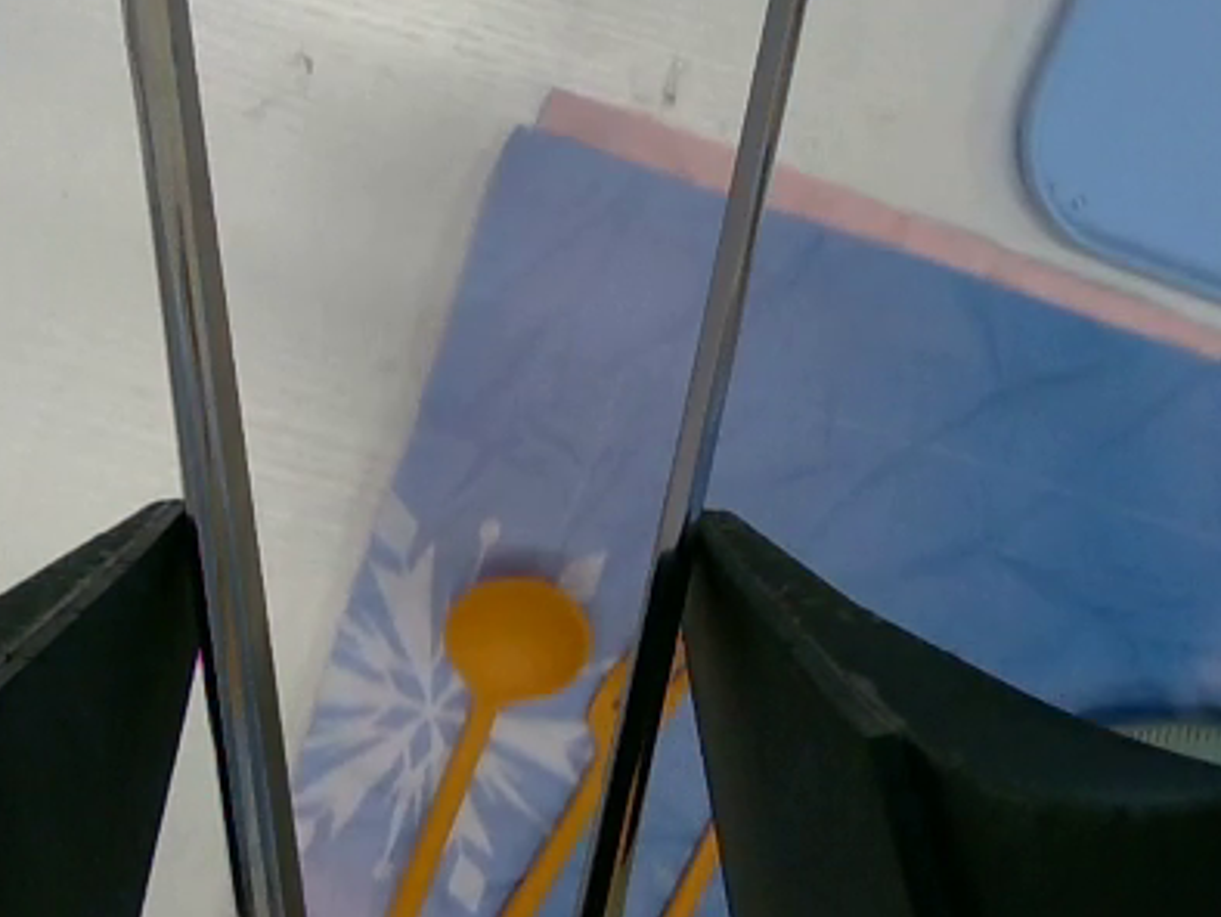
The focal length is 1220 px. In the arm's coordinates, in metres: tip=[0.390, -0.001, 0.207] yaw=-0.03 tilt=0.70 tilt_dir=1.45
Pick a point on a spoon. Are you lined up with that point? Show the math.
Spoon: at (519, 633)
Spot straight below the gripper: (418, 329)
Gap right in the image ≈ 0.028 m
Gap up in the image ≈ -0.085 m
Image right, in the arm's axes = (cos(yaw), sin(yaw)) = (cos(-0.03), sin(-0.03)) = (1.000, -0.030)
Image up, in the arm's axes = (-sin(yaw), cos(yaw)) = (0.030, 1.000)
Move = gap right * image right + gap up * image up = 0.028 * (1.000, -0.030) + (-0.085) * (0.030, 1.000) = (0.025, -0.086) m
Goal = tip + move = (0.390, -0.001) + (0.025, -0.086) = (0.415, -0.087) m
Length of the move = sqrt(0.025^2 + (-0.086)^2) = 0.090 m
Lined up (within 0.02 m)? 0.090 >= 0.02, so no
